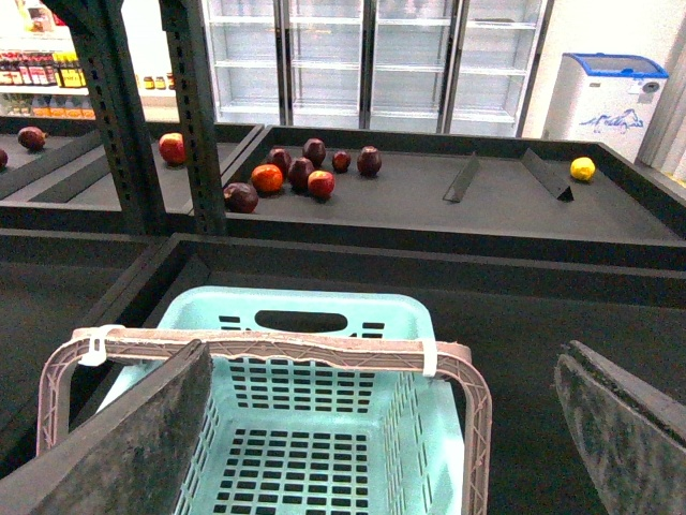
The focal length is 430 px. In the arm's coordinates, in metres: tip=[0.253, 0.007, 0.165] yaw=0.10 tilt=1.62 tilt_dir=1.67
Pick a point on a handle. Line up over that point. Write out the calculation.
Handle: pixel (269, 350)
Where the gripper would land: below the image
Offset right in the image ≈ -0.052 m
Offset up in the image ≈ 0.148 m
Image right, in the arm's axes = (cos(yaw), sin(yaw)) = (cos(0.10), sin(0.10)) = (0.995, 0.100)
Image up, in the arm's axes = (-sin(yaw), cos(yaw)) = (-0.100, 0.995)
Move = offset right × image right + offset up × image up = -0.052 × (0.995, 0.100) + 0.148 × (-0.100, 0.995) = (-0.067, 0.142) m
Goal = tip + move = (0.253, 0.007) + (-0.067, 0.142) = (0.186, 0.149) m
Length of the move = √((-0.067)² + 0.142²) = 0.157 m
Lined up already (within 0.02 m)? 0.157 ≥ 0.02, so no
